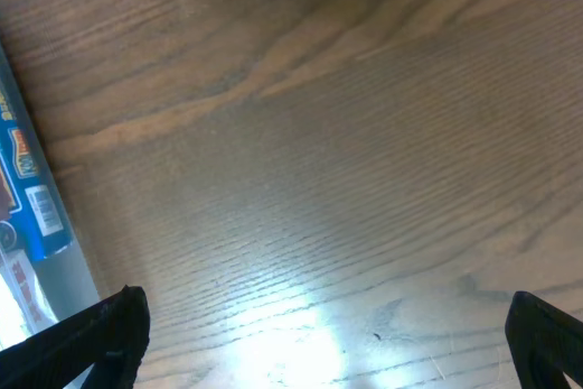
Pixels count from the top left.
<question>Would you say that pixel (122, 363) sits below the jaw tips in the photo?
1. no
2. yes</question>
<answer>2.</answer>
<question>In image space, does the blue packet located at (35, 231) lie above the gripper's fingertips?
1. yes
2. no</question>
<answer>1.</answer>
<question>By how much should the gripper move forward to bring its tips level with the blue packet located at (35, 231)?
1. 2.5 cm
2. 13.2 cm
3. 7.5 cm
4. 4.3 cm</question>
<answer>2.</answer>
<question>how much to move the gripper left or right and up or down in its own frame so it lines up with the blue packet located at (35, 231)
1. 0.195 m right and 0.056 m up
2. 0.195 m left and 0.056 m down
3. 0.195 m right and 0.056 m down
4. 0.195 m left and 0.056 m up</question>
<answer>2.</answer>
